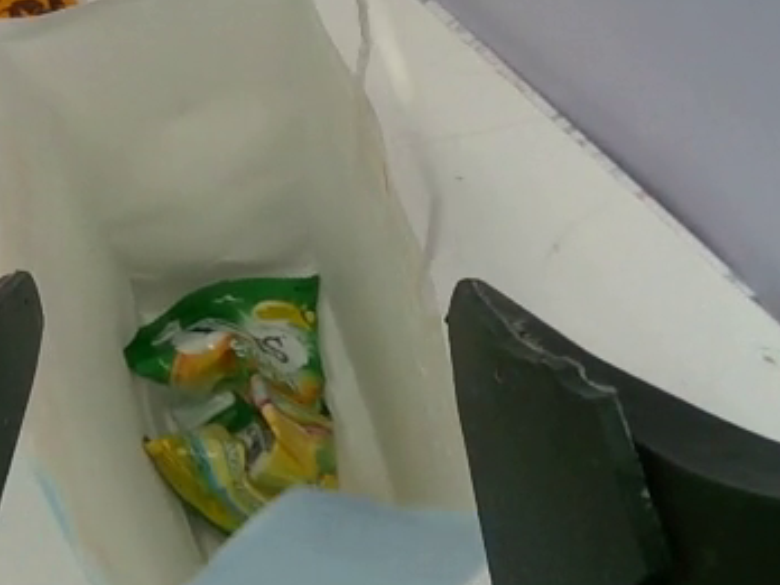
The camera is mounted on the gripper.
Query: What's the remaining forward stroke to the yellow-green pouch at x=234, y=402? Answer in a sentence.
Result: Measured along the approach axis, the fingertips are short of the yellow-green pouch at x=234, y=402 by 12.2 centimeters.
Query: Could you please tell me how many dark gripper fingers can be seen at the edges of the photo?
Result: Two
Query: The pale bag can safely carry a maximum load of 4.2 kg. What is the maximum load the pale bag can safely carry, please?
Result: 4.2 kg
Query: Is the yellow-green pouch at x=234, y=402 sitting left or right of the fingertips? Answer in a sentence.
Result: Relative to my fingers, the yellow-green pouch at x=234, y=402 is on my left.
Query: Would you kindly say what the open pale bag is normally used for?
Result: It is normally used for holding and carrying items.
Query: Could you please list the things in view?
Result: There are dark gripper fingers, an open pale bag, shiny green and yellow packets, a light blue piece at the bottom, and a white surface.
